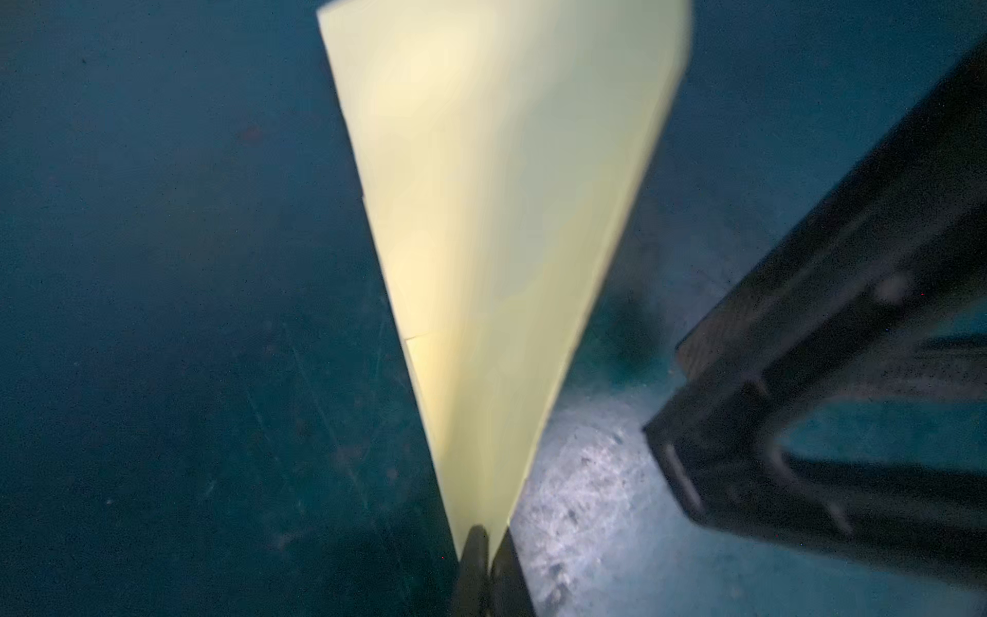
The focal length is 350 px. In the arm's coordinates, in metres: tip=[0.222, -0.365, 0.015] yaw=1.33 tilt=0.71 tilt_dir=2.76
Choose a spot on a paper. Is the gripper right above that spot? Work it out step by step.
Paper: at (505, 104)
Going straight down, the gripper lands at: (484, 512)
Gap right in the image ≈ 0.007 m
Gap up in the image ≈ 0.126 m
Image right, in the arm's axes = (cos(yaw), sin(yaw)) = (cos(1.33), sin(1.33)) = (0.238, 0.971)
Image up, in the arm's axes = (-sin(yaw), cos(yaw)) = (-0.971, 0.238)
Move = gap right × image right + gap up × image up = 0.007 × (0.238, 0.971) + 0.126 × (-0.971, 0.238) = (-0.121, 0.037) m
New position = tip + move = (0.222, -0.365) + (-0.121, 0.037) = (0.101, -0.328) m
Distance to move = √((-0.121)² + 0.037²) = 0.127 m
Lined up (within 0.02 m)? 0.127 ≥ 0.02, so no
